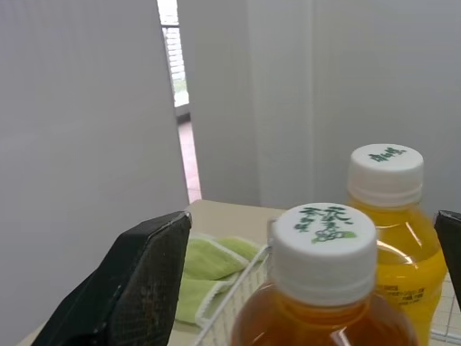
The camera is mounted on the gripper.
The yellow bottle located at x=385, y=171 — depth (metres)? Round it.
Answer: 0.13 metres
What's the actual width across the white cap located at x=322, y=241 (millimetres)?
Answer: 27 millimetres
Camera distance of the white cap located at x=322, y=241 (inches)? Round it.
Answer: 4 inches
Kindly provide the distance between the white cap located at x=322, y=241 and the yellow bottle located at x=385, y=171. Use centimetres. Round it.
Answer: 6 centimetres
